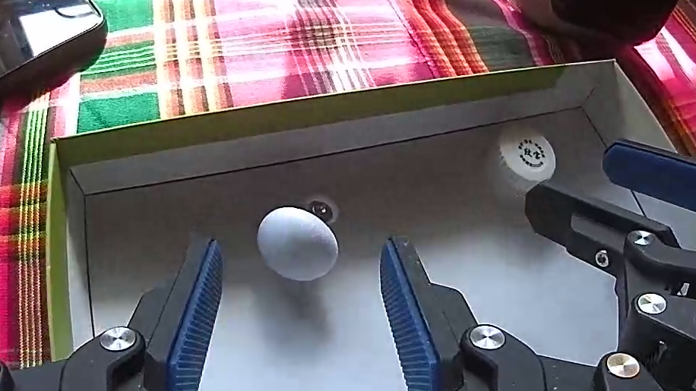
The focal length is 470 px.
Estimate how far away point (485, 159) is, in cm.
18.6
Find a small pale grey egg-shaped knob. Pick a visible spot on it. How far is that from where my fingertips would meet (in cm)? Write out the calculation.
Where the fingertips would meet: at (298, 250), depth ~ 13.1 cm
Small pale grey egg-shaped knob: at (297, 243), depth ~ 13.6 cm
Forward = object depth - fingertip depth = 13.6 - 13.1 = 0.5 cm
Right of the fingertips ~ 0.0 cm
Down from the fingertips ~ -0.1 cm
Total distance = sqrt(forward**2 + right**2 + down**2) = sqrt(0.5**2 + 0.0**2 + (-0.1)**2) = 0.5 cm
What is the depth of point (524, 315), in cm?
14.7
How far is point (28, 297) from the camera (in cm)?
13.6
